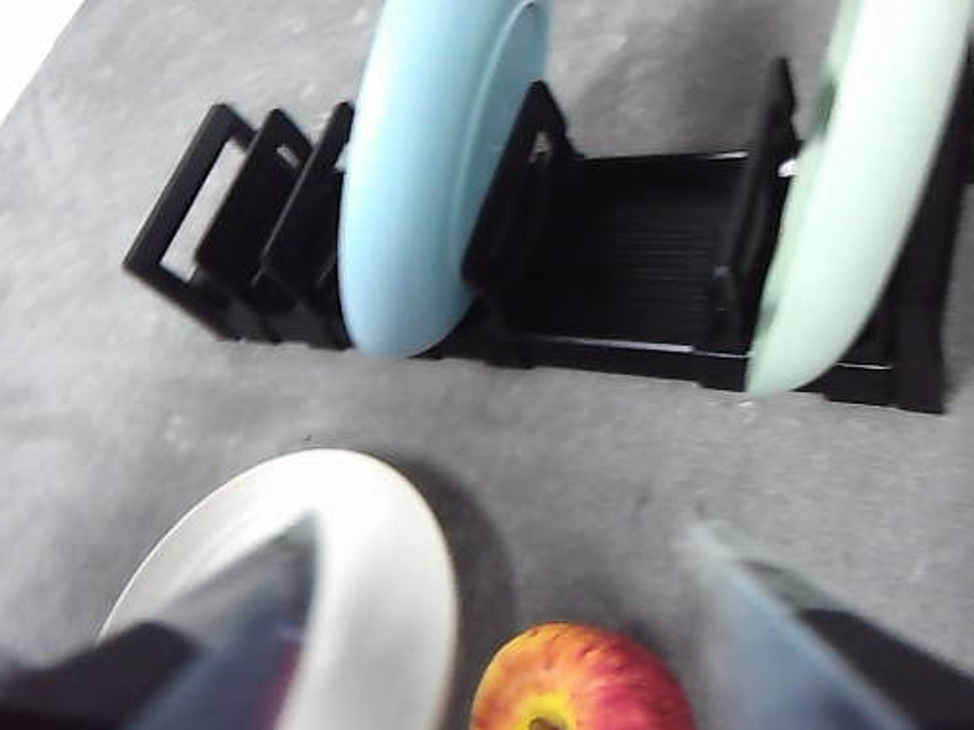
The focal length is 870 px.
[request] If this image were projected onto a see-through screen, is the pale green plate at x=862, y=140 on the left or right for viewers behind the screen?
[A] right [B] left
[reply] B
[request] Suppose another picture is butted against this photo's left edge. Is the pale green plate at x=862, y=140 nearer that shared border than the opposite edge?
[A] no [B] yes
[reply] A
